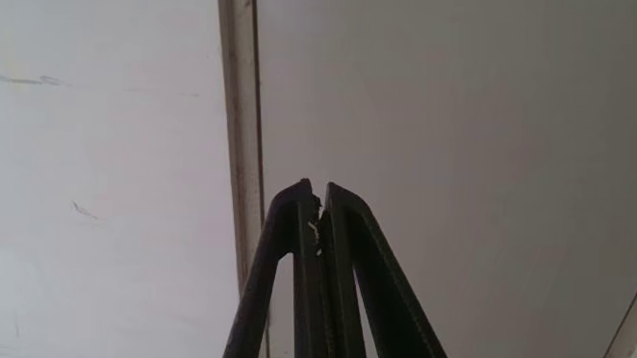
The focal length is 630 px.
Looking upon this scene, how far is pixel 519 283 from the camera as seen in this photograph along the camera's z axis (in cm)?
85.1

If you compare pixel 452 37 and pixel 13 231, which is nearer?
pixel 452 37

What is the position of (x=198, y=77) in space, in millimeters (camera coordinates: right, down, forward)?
(-138, -115, 713)

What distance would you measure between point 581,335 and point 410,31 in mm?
504

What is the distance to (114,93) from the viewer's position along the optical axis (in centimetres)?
73.8

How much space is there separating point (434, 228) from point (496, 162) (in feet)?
0.397

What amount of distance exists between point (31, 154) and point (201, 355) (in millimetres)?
421

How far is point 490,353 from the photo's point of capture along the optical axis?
93.7 cm

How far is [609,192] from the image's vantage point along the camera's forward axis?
75.4 cm

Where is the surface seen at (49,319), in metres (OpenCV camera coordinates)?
(-0.457, 0.236, 1.007)

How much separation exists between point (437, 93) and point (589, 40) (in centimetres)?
15.5

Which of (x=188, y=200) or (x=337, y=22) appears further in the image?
(x=188, y=200)

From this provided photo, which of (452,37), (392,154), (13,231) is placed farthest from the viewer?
(13,231)

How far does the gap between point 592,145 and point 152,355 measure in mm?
731

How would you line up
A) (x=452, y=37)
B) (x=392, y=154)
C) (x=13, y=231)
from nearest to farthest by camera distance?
1. (x=452, y=37)
2. (x=392, y=154)
3. (x=13, y=231)

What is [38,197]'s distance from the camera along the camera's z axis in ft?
2.791

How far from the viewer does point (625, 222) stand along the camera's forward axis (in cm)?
77.5

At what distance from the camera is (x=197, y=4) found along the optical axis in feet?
2.179

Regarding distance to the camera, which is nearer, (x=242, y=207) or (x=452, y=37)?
(x=452, y=37)

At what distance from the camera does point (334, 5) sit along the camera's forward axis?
676mm

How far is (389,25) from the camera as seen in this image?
0.680 metres

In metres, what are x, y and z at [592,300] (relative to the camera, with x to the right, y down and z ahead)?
(0.358, 0.162, 0.850)

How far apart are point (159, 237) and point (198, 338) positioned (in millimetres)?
211
